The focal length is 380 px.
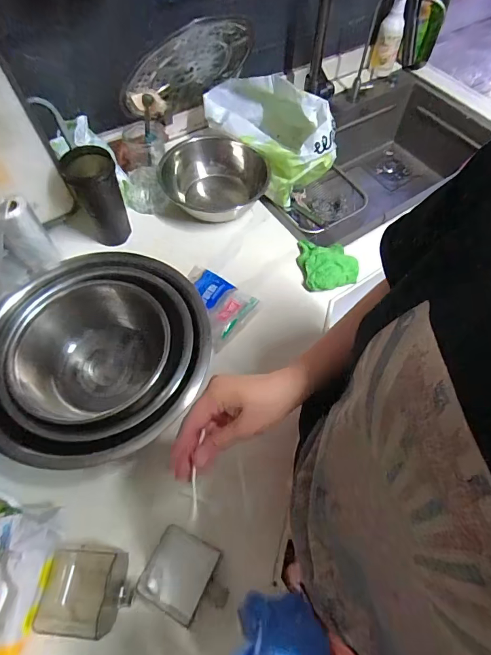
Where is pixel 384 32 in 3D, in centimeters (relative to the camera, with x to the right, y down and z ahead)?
(38.8, -82.0, 98.3)

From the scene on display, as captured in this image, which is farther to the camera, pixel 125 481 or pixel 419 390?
pixel 125 481

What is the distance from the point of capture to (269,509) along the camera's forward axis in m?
0.560

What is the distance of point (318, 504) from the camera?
1.248 feet

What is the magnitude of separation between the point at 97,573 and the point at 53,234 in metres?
0.573

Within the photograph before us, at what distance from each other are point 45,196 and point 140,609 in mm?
649

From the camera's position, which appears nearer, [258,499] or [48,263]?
[258,499]

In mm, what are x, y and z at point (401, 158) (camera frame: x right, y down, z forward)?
(507, -549, 1180)

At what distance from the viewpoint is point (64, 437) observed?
0.546m

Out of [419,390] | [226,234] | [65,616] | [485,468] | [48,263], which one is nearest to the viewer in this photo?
[485,468]

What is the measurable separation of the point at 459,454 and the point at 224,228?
657mm

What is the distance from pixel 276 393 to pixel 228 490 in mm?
239

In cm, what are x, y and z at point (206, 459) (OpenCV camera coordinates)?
(-3.7, 13.0, 39.9)

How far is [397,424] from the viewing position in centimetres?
26.5

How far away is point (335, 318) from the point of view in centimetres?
71.4

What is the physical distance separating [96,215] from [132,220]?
3.17 inches

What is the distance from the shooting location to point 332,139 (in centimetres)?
73.5

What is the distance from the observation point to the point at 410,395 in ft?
0.847

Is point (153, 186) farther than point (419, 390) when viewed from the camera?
Yes

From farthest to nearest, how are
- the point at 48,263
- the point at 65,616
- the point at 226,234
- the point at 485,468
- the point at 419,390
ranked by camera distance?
the point at 226,234
the point at 48,263
the point at 65,616
the point at 419,390
the point at 485,468

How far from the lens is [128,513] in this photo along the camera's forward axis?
0.562 meters

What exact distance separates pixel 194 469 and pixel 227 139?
0.709 metres

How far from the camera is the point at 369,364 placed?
12.21 inches
